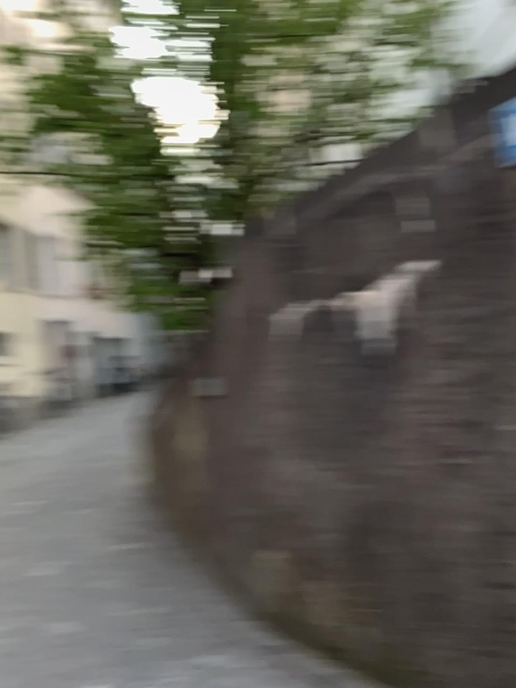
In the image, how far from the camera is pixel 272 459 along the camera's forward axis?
424 centimetres

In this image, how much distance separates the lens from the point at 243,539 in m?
4.57

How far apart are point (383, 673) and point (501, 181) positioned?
78.2 inches

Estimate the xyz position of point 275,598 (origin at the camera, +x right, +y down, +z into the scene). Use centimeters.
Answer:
(9, 126, 423)

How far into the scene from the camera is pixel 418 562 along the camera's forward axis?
128 inches

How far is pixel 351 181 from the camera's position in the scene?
3.63 meters

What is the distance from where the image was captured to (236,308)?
4538 millimetres

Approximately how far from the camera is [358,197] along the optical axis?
11.8 ft

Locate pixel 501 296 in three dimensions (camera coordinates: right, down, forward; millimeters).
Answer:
(821, -159, 2871)

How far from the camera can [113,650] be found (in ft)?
14.4

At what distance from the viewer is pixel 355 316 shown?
11.9 feet

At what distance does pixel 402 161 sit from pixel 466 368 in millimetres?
866

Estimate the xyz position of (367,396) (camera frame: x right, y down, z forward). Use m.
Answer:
(0.45, 0.22, 3.55)

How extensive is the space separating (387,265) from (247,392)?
129cm

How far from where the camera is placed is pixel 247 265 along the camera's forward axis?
14.5ft

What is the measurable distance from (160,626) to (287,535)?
1040 mm
